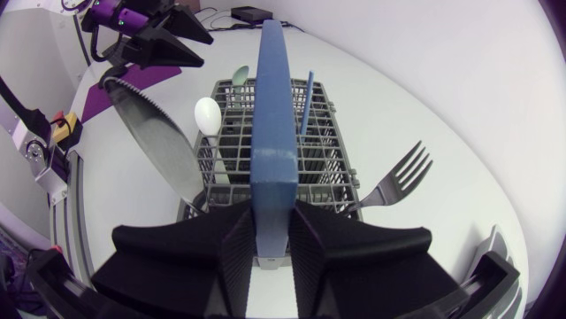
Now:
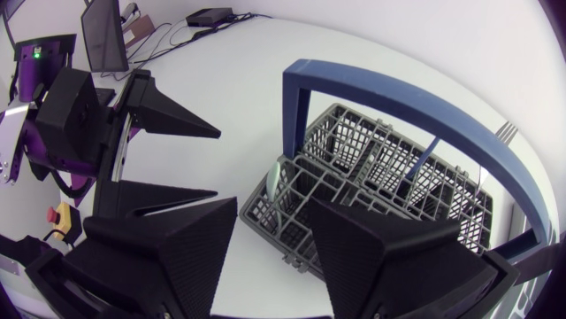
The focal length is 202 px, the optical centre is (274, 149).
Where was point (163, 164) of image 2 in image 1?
[171, 108]
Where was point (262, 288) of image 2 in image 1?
hidden
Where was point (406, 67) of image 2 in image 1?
[402, 100]
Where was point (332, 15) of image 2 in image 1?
[353, 42]
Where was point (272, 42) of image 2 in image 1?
[295, 50]
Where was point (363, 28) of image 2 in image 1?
[376, 60]
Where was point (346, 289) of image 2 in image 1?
on the gripper
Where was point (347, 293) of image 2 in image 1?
on the gripper
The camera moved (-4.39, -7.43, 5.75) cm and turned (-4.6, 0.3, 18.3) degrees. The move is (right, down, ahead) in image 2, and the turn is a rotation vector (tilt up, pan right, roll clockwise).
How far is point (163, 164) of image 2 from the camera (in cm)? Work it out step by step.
Match in image 1: (171, 108)
Lens distortion: too large to triangulate
Depth by eye ≈ 33.8 cm
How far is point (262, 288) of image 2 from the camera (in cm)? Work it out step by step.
Match in image 1: hidden, so can't triangulate
Depth by eye ≈ 20.8 cm
